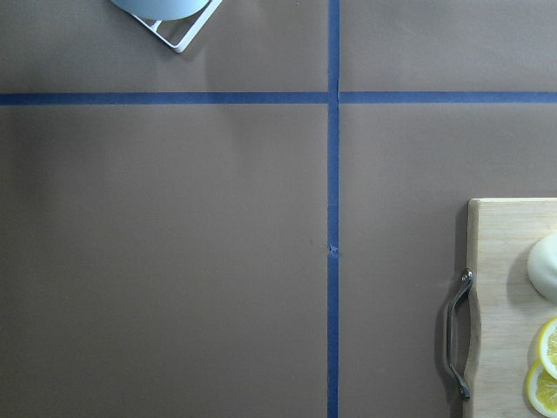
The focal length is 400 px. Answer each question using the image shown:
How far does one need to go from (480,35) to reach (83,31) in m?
0.342

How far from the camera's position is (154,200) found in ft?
1.162

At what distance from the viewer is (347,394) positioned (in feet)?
1.205

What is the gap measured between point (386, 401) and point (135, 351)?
0.232 m

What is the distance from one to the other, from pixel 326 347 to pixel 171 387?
0.473 ft

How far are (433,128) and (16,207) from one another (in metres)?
0.372

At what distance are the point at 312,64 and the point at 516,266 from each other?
24.8cm

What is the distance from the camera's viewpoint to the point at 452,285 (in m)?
0.363

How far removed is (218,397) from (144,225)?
0.551ft

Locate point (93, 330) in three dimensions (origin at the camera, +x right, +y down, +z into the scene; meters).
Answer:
(-0.165, 0.106, 0.360)

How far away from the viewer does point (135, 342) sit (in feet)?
1.185

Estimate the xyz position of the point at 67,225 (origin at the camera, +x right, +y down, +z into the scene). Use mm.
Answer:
(-185, 12, 354)

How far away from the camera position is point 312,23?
0.348 m

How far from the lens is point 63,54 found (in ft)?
1.134

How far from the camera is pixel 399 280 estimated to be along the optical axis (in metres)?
0.362

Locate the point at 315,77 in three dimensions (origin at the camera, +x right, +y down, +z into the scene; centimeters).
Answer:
(3.2, -11.5, 35.0)

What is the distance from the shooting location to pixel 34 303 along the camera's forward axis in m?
0.358

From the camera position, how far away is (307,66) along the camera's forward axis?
0.350 metres
